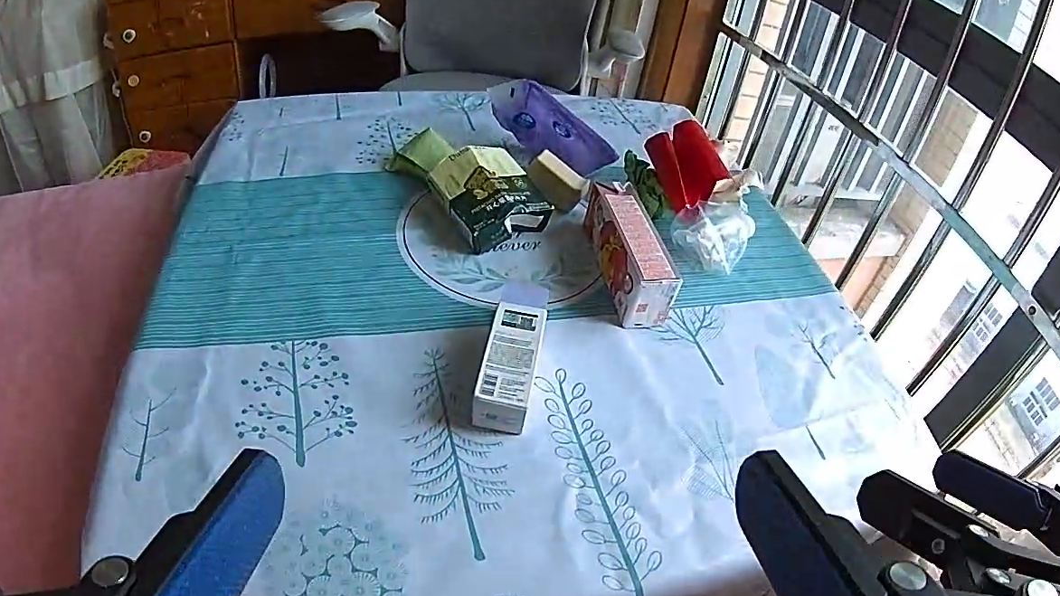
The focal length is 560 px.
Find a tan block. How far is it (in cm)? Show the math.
Position in the image: (559, 179)
Opposite edges: (534, 157), (579, 203)
Span in the image = sqrt((579 - 534)^2 + (203 - 157)^2) = 64 px
Physical span ≈ 6.2 cm
Distance from the camera = focal length * physical span / span in the image = 560 * 6.2 / 64 = 54.2 cm
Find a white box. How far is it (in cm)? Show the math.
Position in the image: (509, 362)
Opposite edges: (483, 352), (537, 364)
Span in the image = sqrt((537 - 483)^2 + (364 - 352)^2) = 55 px
Physical span ≈ 3.6 cm
Distance from the camera = focal length * physical span / span in the image = 560 * 3.6 / 55 = 36.7 cm
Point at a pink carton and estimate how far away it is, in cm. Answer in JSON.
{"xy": [632, 254], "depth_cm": 42.9}
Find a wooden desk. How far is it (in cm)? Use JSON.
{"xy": [215, 23], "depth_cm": 108.4}
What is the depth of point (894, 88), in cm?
66.9
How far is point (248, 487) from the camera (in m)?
0.09
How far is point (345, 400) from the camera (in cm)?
36.5
